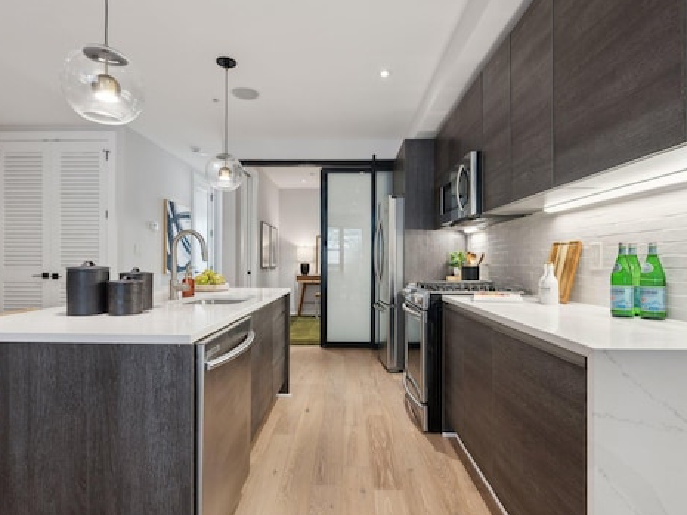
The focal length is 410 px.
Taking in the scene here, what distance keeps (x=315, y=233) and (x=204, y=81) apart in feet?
16.6

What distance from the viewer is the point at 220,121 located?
437 centimetres

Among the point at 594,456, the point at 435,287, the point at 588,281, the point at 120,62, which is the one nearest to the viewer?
the point at 594,456

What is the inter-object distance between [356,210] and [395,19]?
111 inches

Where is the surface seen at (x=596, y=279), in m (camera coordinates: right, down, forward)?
(1.24, 0.11, 2.03)

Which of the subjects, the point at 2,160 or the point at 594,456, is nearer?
the point at 594,456

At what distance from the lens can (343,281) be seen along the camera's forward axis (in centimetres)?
520

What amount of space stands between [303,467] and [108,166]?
4.03m

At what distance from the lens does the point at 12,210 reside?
453cm

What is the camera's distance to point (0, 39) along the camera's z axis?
2714mm

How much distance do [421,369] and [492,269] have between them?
3.86 feet

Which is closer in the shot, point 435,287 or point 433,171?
point 435,287

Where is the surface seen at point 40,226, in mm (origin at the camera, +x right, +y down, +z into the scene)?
(-3463, -352, 4568)

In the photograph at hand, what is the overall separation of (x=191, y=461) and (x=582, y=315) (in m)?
1.59

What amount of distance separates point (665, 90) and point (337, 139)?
401 centimetres

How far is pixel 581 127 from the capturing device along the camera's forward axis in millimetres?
1538

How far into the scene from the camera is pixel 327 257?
518 cm

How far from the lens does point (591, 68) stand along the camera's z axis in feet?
4.79

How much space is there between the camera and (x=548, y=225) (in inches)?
98.3

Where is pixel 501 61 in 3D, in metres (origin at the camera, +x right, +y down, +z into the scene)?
(0.88, -1.10, 2.31)

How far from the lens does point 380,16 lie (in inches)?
98.6

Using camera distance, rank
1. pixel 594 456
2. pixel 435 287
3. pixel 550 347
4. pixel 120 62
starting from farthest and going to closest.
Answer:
pixel 435 287, pixel 120 62, pixel 550 347, pixel 594 456

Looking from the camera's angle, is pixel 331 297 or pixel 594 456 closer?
pixel 594 456
